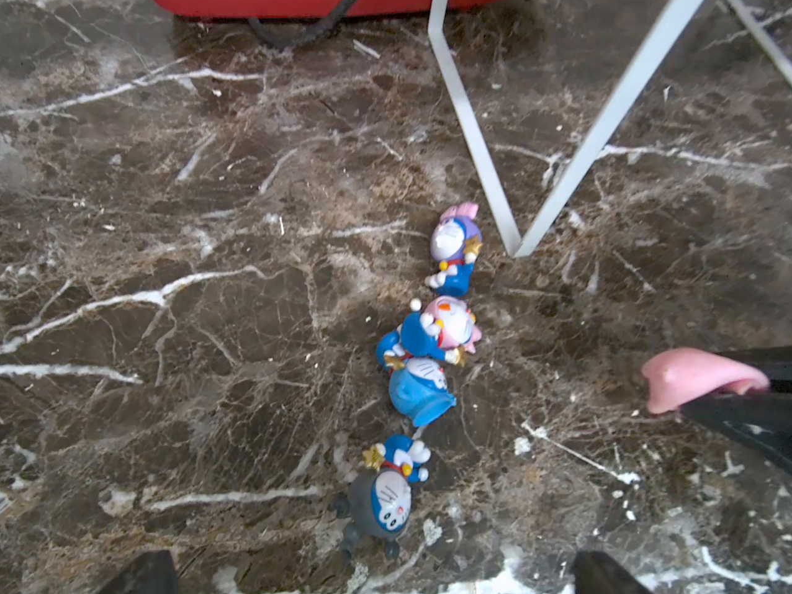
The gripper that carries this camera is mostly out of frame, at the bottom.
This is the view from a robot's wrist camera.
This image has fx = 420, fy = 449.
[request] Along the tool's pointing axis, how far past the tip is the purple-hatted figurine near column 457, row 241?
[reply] 0.167 metres
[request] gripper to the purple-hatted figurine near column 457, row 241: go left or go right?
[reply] right
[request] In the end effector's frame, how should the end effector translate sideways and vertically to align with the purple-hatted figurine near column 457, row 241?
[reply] right: 0.048 metres / up: 0.027 metres
